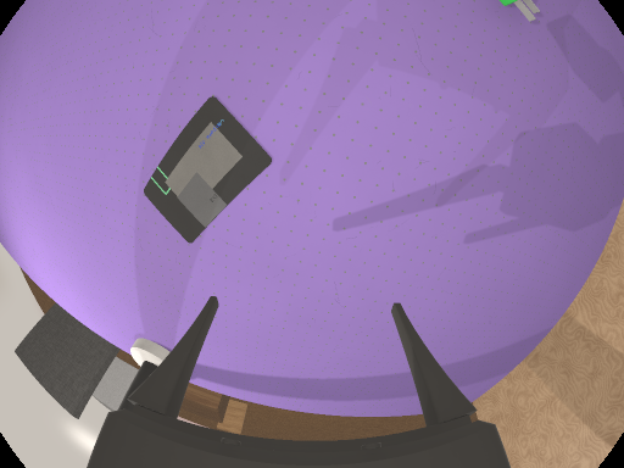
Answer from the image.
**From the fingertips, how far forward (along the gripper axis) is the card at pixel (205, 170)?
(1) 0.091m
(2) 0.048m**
2

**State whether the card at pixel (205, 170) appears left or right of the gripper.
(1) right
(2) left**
2

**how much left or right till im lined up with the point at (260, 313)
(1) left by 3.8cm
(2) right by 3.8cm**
1

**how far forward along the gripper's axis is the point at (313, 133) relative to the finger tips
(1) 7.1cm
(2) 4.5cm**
2

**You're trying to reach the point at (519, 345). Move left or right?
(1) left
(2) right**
2

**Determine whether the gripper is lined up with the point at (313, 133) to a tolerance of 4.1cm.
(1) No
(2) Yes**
1

